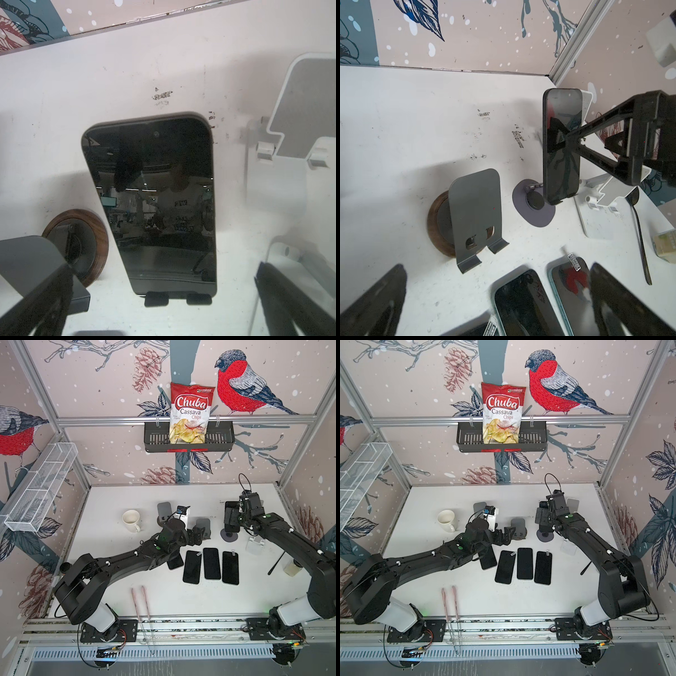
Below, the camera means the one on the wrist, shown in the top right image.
Operator: from the fingertips, is the grey stand seen at (475, 212) under 230 mm away
Answer yes or no.
Robot: Yes
